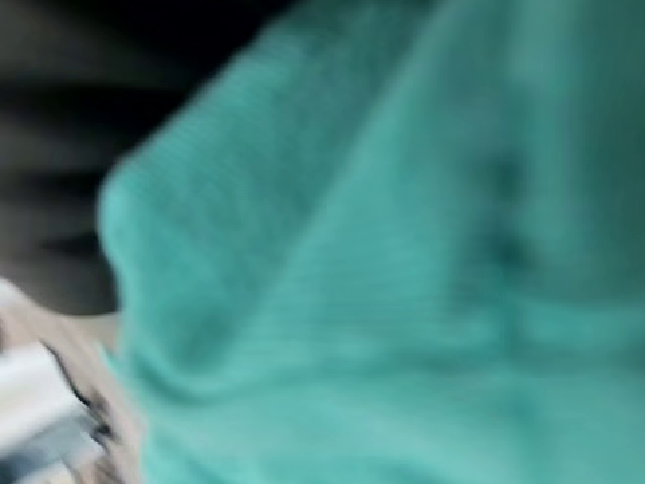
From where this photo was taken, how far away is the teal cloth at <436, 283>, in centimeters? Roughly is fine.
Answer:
5 centimetres
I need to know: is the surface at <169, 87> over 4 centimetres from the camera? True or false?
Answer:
True
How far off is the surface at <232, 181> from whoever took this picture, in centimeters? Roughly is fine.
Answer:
6 centimetres
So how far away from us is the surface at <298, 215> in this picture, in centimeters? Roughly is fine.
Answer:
6 centimetres
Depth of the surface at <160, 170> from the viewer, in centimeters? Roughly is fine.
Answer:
7 centimetres
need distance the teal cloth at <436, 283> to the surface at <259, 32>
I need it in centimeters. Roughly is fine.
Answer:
5 centimetres
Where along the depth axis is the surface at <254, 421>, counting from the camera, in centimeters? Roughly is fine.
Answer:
7 centimetres
